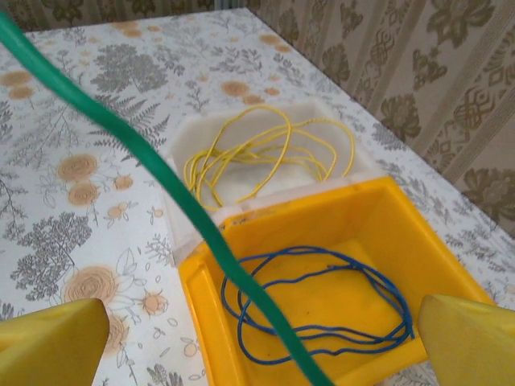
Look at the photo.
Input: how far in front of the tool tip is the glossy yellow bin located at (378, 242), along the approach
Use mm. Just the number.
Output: 157
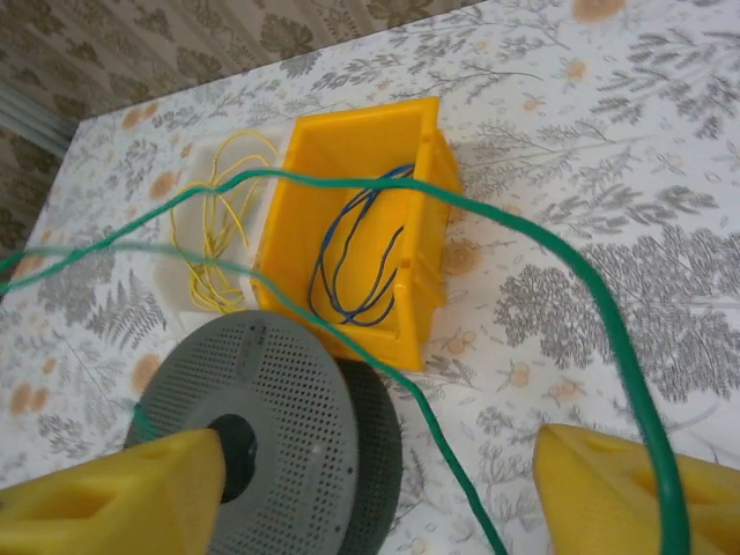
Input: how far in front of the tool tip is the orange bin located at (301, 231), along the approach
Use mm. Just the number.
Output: 268
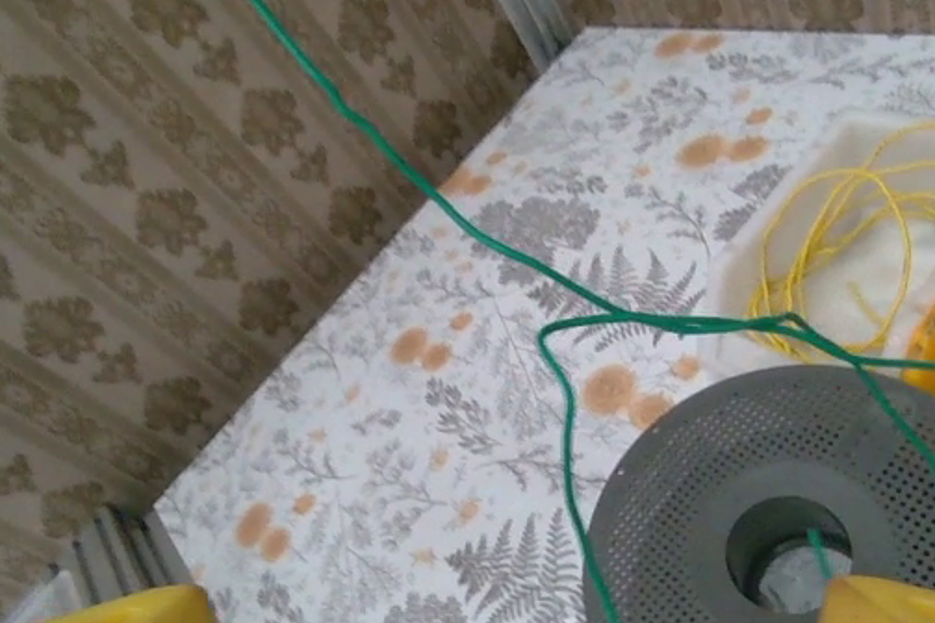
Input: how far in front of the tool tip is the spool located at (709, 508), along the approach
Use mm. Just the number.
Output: 216
